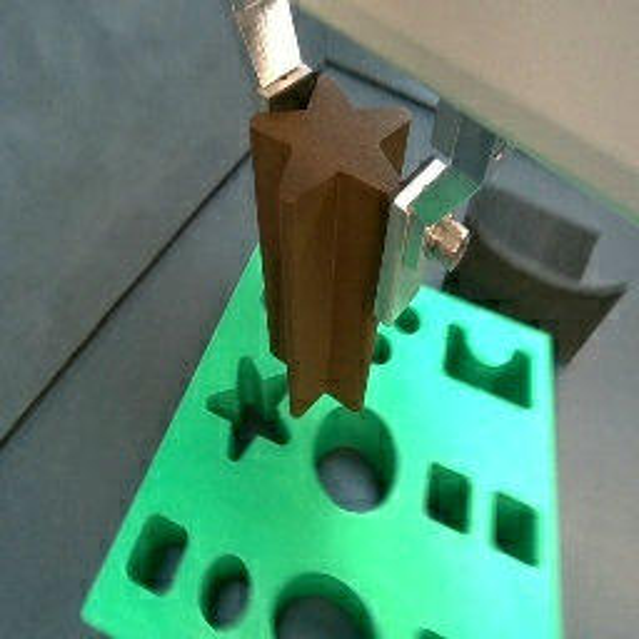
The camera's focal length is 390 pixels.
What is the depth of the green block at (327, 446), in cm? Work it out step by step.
Real size ≈ 24.6 cm
Edge pixels: (163, 446), (552, 446)
Size in the image = 552 − 163 = 389 px
Depth = focal length × real size ÷ size in the image = 390 × 24.6 ÷ 389 = 24.7 cm
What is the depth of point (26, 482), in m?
0.269
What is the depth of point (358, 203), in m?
0.117
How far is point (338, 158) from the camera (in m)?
0.118
